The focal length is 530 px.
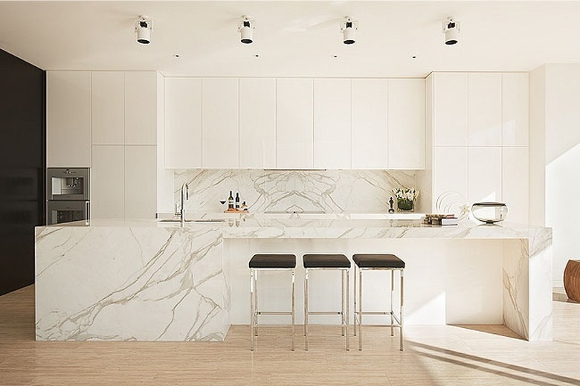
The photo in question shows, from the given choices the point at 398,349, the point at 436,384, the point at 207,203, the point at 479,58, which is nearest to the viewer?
the point at 436,384

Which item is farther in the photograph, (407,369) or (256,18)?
(256,18)

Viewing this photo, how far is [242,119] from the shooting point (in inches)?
256

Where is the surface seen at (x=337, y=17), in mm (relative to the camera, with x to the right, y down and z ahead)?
(388, -1443, 4348)

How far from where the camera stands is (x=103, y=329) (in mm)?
4039

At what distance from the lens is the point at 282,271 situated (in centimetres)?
432

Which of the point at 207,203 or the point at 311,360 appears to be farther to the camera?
the point at 207,203

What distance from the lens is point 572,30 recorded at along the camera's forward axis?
4715mm

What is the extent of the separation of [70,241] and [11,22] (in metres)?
2.03

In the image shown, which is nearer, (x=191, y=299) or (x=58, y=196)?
(x=191, y=299)

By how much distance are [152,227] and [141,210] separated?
232 cm

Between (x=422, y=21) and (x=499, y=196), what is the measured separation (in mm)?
2727

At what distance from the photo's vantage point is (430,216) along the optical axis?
4.14 m

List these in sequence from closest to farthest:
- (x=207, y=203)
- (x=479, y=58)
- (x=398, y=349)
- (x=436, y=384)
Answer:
(x=436, y=384)
(x=398, y=349)
(x=479, y=58)
(x=207, y=203)

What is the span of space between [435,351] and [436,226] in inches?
35.6

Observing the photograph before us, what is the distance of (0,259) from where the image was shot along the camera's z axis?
5.61 m

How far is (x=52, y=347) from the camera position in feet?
12.6

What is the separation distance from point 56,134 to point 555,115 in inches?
227

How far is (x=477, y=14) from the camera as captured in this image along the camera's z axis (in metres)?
4.24

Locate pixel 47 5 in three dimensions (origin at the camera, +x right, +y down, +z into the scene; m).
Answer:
(-1.87, -1.45, 4.08)

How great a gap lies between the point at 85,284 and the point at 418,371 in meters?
2.51

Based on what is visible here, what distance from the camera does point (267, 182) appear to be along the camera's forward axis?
23.0ft

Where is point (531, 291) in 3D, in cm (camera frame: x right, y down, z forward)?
(181, 74, 397)
